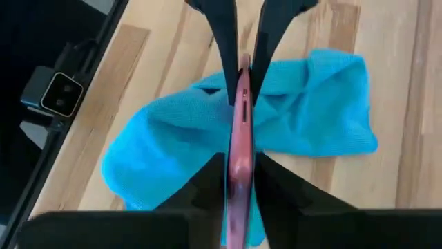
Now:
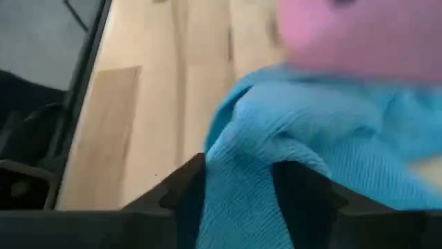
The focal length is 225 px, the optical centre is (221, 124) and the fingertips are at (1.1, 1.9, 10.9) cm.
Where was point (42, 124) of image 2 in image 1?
[81, 53]
